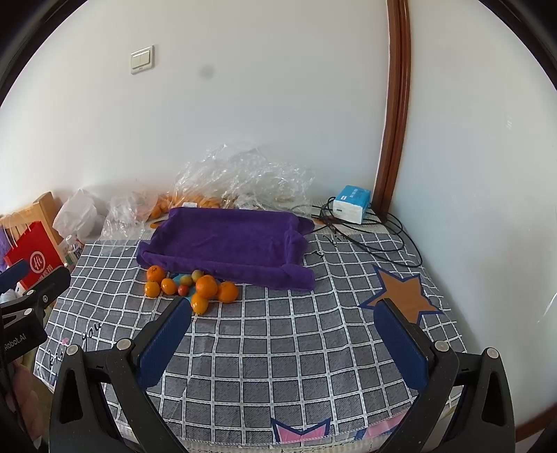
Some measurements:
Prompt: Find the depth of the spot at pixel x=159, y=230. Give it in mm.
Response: 471 mm

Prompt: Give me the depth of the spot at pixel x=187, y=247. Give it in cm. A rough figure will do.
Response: 48 cm

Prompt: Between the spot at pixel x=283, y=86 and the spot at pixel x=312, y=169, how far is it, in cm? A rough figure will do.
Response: 27 cm

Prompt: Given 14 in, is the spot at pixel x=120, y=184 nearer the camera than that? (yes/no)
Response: No

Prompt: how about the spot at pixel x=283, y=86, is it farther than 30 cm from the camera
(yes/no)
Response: Yes

